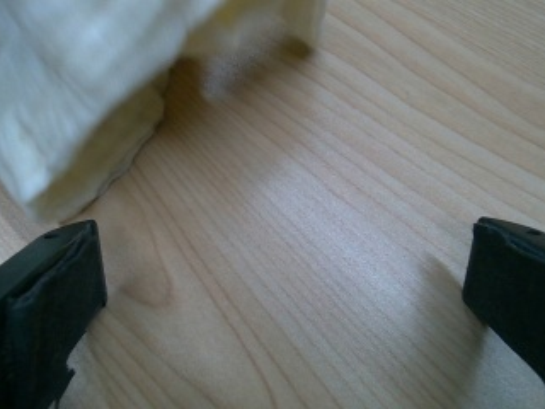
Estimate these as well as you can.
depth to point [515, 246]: 3 inches.
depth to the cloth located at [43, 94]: 4 inches.
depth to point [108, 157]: 4 inches.
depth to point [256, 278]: 4 inches.
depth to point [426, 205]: 4 inches.
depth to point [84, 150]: 4 inches.
